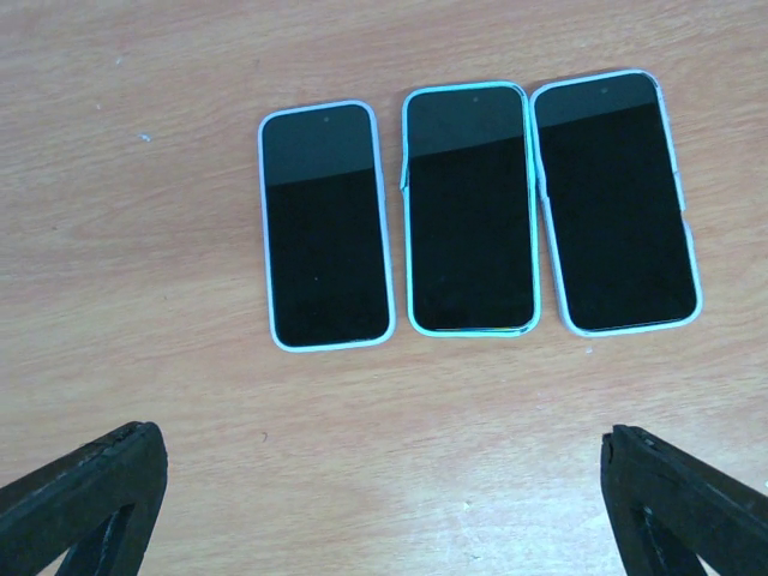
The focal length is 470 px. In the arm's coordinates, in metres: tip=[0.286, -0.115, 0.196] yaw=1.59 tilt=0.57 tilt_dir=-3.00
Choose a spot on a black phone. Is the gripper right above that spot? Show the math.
Black phone: pixel (468, 159)
Going straight down, the gripper lands at: (409, 378)
Gap right in the image ≈ 0.036 m
Gap up in the image ≈ 0.130 m
Image right, in the arm's axes = (cos(yaw), sin(yaw)) = (cos(1.59), sin(1.59)) = (-0.019, 1.000)
Image up, in the arm's axes = (-sin(yaw), cos(yaw)) = (-1.000, -0.019)
Move = gap right × image right + gap up × image up = 0.036 × (-0.019, 1.000) + 0.130 × (-1.000, -0.019) = (-0.131, 0.034) m
Target = tip + move = (0.286, -0.115) + (-0.131, 0.034) = (0.155, -0.081) m
Length of the move = √((-0.131)² + 0.034²) = 0.135 m
Lined up (within 0.02 m)? 0.135 ≥ 0.02, so no
